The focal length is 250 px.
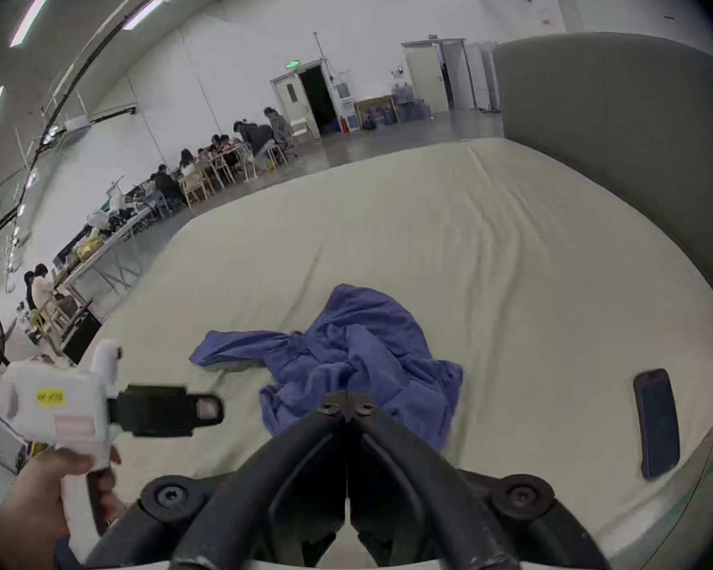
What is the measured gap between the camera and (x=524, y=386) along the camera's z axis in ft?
0.840

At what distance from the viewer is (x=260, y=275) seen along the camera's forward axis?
23.79 inches

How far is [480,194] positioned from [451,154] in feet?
1.485

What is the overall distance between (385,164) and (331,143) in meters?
4.762

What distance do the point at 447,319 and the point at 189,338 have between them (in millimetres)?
542

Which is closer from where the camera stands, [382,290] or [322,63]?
[382,290]

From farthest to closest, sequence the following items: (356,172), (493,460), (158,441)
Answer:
(356,172)
(158,441)
(493,460)

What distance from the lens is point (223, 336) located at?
17.32 inches

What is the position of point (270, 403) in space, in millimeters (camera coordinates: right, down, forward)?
(-118, 167, 316)

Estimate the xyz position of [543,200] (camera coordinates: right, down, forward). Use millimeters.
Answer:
(499, -220, 530)

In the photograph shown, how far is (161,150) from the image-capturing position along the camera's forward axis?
5.665 metres

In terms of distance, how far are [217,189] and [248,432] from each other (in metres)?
5.920

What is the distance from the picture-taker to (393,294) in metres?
0.438

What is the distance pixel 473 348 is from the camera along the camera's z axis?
0.320m

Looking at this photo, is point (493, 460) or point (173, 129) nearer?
point (493, 460)

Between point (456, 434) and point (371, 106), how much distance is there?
651.1cm

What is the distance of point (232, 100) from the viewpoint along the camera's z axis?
16.674ft

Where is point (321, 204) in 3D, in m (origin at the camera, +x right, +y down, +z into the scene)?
(-0.122, -0.282, 0.848)

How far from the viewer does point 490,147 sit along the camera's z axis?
37.22 inches

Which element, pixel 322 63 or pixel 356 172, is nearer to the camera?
pixel 356 172

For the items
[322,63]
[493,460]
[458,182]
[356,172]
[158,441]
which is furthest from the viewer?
[322,63]

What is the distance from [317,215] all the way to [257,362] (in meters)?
0.524

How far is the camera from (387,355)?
0.325 meters
